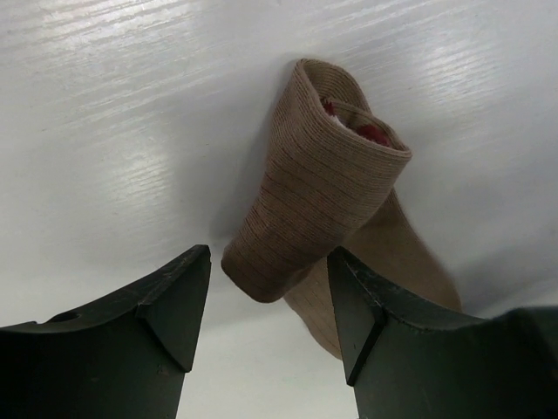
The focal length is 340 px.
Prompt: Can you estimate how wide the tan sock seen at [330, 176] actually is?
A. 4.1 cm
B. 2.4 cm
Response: A

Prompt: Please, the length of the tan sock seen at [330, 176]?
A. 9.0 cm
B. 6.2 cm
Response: A

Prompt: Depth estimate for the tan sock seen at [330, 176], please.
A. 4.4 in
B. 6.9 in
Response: A

